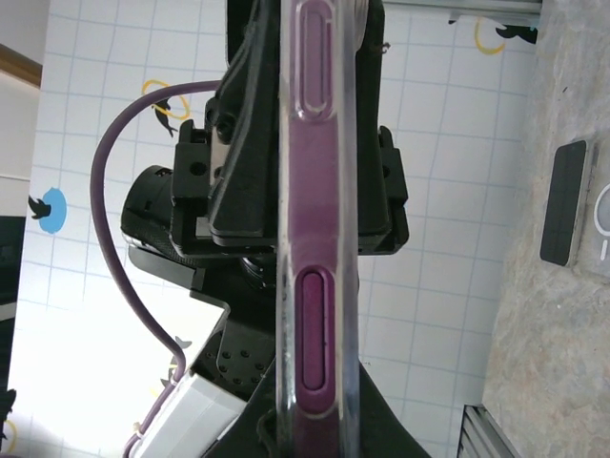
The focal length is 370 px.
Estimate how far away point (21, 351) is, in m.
0.79
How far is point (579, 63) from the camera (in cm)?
47.0
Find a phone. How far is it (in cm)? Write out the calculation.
Pixel: (568, 188)
Edge pixels: (556, 264), (576, 140)
Apparent size = √((576 − 556)² + (264 − 140)²) = 126 px
Actual size ≈ 14.7 cm
Distance from the camera = focal length × actual size / apparent size = 370 × 14.7 / 126 = 43.2 cm
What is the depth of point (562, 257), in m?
0.43
